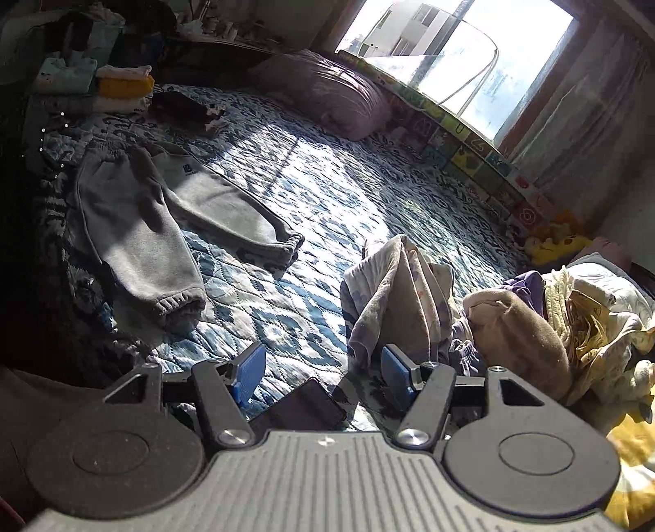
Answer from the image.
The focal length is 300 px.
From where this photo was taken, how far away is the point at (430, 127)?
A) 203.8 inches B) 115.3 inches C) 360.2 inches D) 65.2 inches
D) 65.2 inches
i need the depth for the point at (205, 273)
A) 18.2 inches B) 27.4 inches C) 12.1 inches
A) 18.2 inches
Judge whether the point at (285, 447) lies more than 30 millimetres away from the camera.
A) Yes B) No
A) Yes
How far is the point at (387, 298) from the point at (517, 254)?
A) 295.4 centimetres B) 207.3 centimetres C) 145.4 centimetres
C) 145.4 centimetres
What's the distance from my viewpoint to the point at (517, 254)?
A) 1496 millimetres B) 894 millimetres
A) 1496 millimetres
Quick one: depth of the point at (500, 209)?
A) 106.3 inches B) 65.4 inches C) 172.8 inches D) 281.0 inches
B) 65.4 inches
